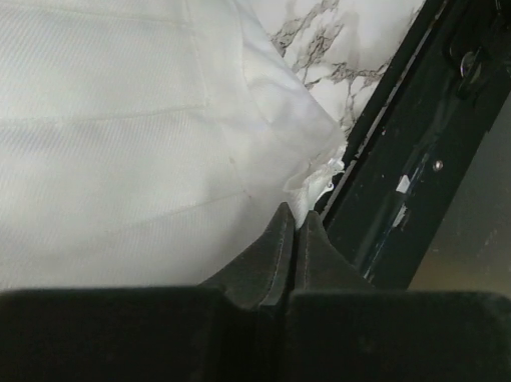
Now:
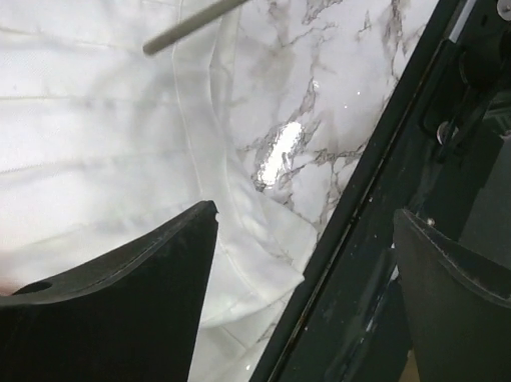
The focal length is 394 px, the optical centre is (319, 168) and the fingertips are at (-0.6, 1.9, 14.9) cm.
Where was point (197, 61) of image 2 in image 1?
out of view
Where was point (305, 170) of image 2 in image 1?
[319, 86]
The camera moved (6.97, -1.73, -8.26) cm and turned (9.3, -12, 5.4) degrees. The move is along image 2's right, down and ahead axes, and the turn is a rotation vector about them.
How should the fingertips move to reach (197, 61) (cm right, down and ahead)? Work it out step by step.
In image 1: out of view, so can't triangulate
Depth by eye: about 28.4 cm
Right of the camera = (x - centre x) * depth / focal length = (197 - 319) * 28.4 / 394 = -8.8 cm
Down from the camera = (y - centre y) * depth / focal length = (61 - 168) * 28.4 / 394 = -7.7 cm
From the fingertips = (right, down, depth) - fingertips = (-8.8, -7.7, 28.4) - (-0.6, 1.9, 14.9) = (-8.2, -9.6, 13.5) cm
If I closed now, would that point be between the fingertips? no
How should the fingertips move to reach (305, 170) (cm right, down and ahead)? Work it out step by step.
In image 1: (319, 86)
Lens distortion: small
With the camera's turn undone = (319, 86) rotated by (-9.3, 12, -5.4) degrees = (397, 147)
Disparity in x = 397 - 305 = 92 px
Pixels from centre = 397 - 319 = 78 px
Depth = (focal length * move right - pixels from centre * move ahead) / disparity = (394 * 6.97 - 78 * (-8.26)) / 92 = (2746.18 - (-644.28)) / 92 = 3390.46 / 92 = 36.9 cm
Right of the camera = (x - centre x) * depth / focal length = (305 - 319) * 36.9 / 394 = -1.3 cm
Down from the camera = (y - centre y) * depth / focal length = (170 - 168) * 36.9 / 394 = 0.2 cm
From the fingertips = (right, down, depth) - fingertips = (-1.3, 0.2, 36.9) - (-0.6, 1.9, 14.9) = (-0.7, -1.7, 22.0) cm
If I closed now, would that point be between the fingertips? no
